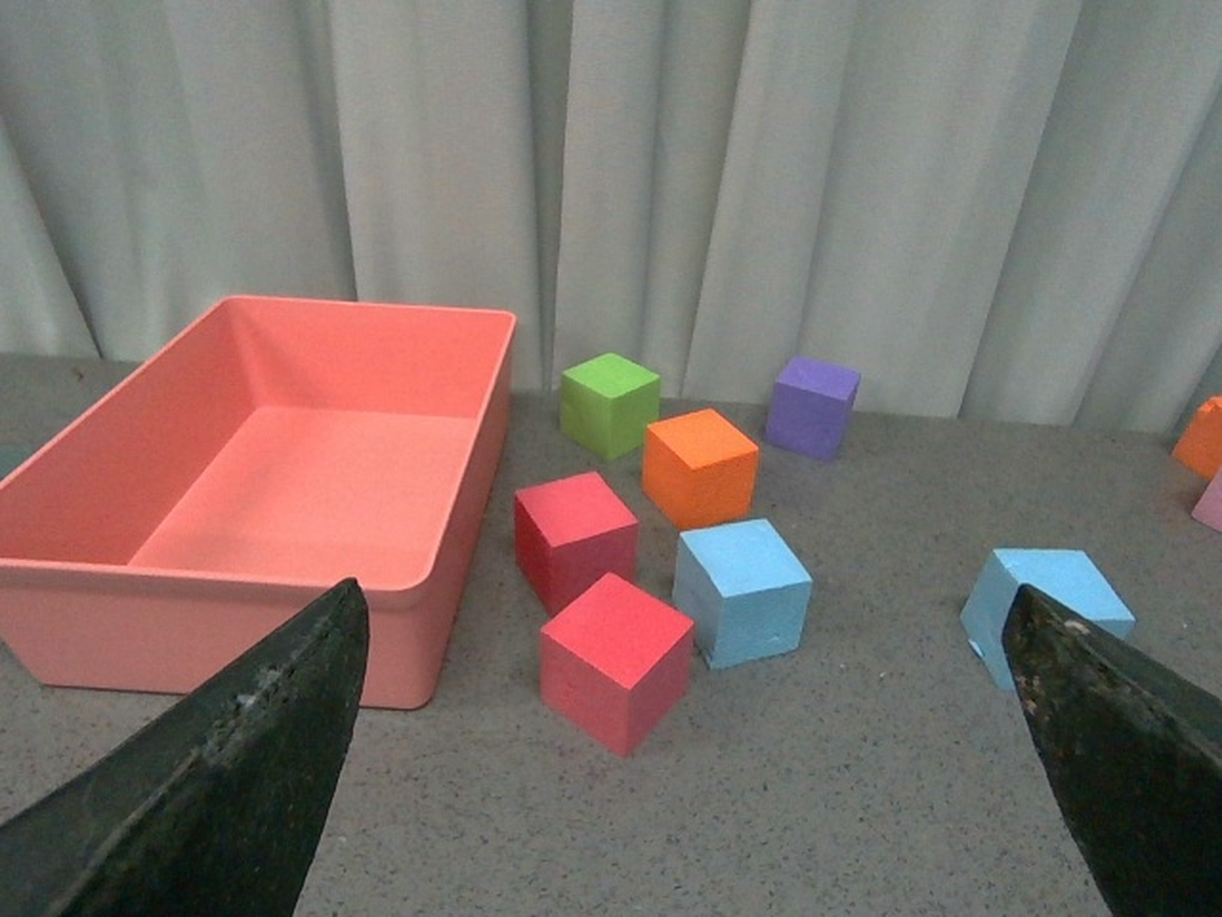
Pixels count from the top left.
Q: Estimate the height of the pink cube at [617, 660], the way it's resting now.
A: 5.9 cm
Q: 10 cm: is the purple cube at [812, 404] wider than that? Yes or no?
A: no
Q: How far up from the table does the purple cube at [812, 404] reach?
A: 6.7 cm
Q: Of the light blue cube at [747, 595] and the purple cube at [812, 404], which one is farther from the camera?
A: the purple cube
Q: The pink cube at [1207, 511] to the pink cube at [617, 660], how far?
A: 52.9 cm
